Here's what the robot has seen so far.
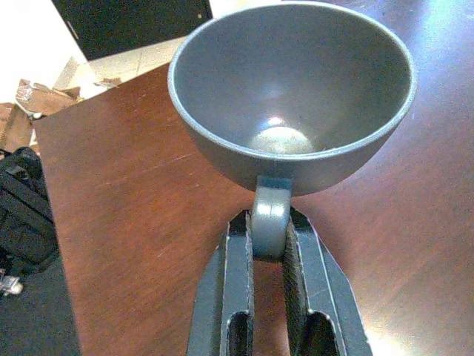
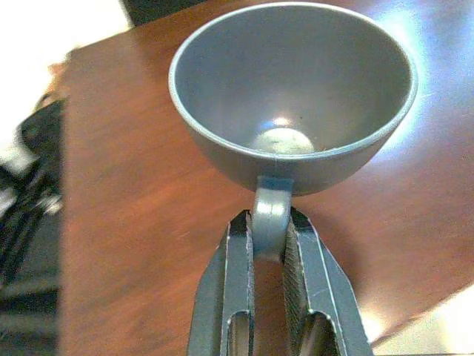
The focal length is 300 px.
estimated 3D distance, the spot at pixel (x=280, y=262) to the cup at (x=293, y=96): 4 inches
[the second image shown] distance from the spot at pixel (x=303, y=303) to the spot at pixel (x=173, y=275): 7 inches
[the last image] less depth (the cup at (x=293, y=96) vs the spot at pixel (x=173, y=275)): The cup at (x=293, y=96)
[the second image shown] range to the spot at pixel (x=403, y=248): 8 inches
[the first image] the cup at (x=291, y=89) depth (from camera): 7 inches
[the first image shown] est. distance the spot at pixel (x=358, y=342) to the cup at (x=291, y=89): 5 inches
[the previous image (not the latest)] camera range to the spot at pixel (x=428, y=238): 8 inches
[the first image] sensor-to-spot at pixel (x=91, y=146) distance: 13 inches
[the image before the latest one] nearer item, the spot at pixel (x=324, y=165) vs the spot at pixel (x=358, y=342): The spot at pixel (x=358, y=342)
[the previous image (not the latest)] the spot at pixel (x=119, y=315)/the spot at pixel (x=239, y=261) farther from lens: The spot at pixel (x=119, y=315)
